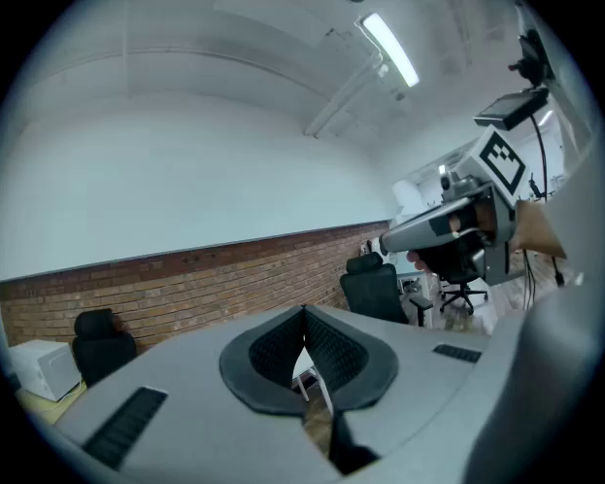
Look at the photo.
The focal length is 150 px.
Seen from the camera, of pixel <338, 166> and pixel <308, 246> the further one is pixel <338, 166>.
In the real scene, pixel <276, 146> and pixel <296, 190> are separated by 2 ft, point to point.
The depth of pixel <399, 278> is 4 ft.
Of pixel <276, 146> and pixel <260, 172>, the one farther from the camera is pixel <276, 146>.
